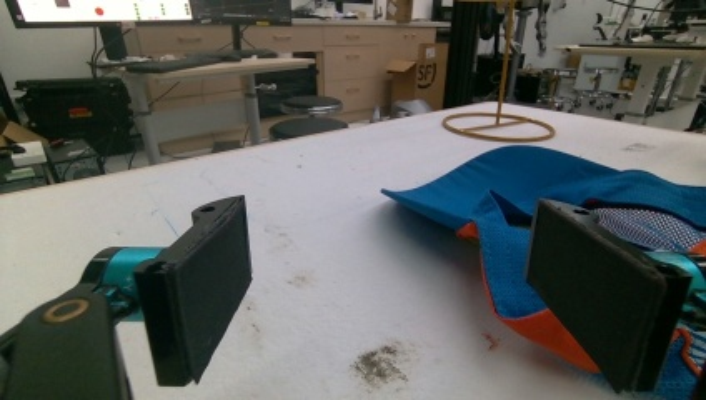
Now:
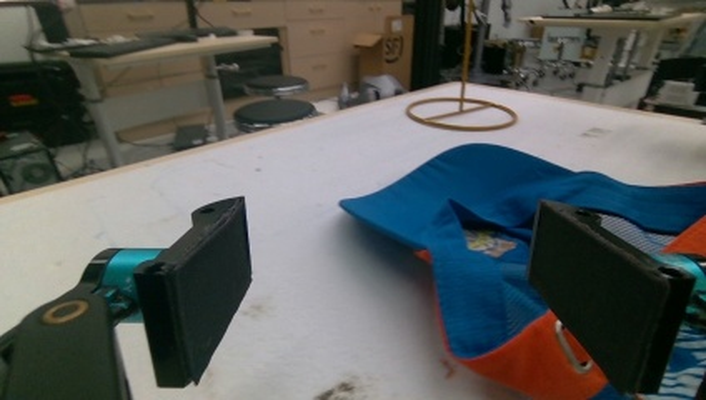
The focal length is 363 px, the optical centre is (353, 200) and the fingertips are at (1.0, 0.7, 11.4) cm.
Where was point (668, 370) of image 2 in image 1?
out of view
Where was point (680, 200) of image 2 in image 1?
out of view
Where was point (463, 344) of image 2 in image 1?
[509, 308]
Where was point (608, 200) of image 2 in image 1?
[656, 198]
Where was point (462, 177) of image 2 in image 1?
[503, 175]
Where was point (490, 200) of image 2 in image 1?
[531, 197]
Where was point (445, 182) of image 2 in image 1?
[484, 180]
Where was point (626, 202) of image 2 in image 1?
[676, 201]
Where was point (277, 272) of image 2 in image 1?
[319, 250]
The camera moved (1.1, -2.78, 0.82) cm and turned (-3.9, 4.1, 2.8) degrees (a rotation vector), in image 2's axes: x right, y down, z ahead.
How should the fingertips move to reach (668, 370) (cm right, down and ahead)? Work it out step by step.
Same point in image 1: out of view, so can't triangulate
Depth ≈ 15.9 cm
Right of the camera ≈ 14.0 cm
Down from the camera ≈ 7.5 cm
Offset = (right, down, depth) - fingertips = (14.0, 7.5, 15.9) - (1.0, 0.7, 11.4) = (13.0, 6.8, 4.5) cm
If I closed now, would that point be between the fingertips? no
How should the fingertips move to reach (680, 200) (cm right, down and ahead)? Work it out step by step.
Same point in image 1: out of view, so can't triangulate
Depth ≈ 23.2 cm
Right of the camera ≈ 21.2 cm
Down from the camera ≈ 0.0 cm
Offset = (right, down, depth) - fingertips = (21.2, 0.0, 23.2) - (1.0, 0.7, 11.4) = (20.2, -0.7, 11.8) cm
If I closed now, would that point be between the fingertips? no
